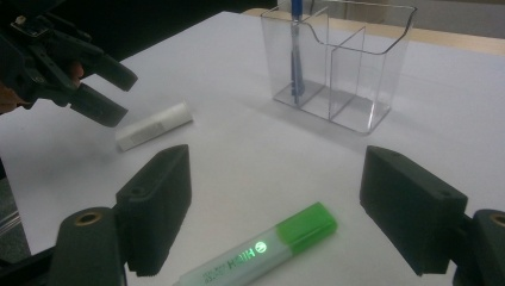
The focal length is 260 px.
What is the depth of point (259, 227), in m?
0.206
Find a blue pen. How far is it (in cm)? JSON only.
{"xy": [297, 78], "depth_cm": 27.4}
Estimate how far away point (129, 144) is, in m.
0.295
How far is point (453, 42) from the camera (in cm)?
40.3
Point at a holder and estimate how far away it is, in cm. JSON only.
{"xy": [335, 48], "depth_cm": 22.0}
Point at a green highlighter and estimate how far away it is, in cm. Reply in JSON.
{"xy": [249, 260], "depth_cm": 17.2}
